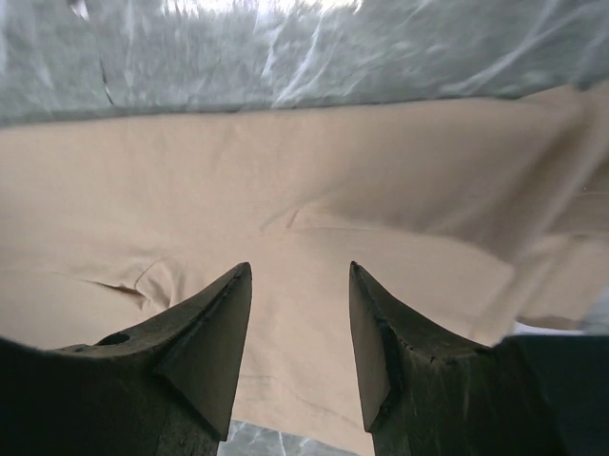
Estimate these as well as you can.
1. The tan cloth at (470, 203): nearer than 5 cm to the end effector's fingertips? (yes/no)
No.
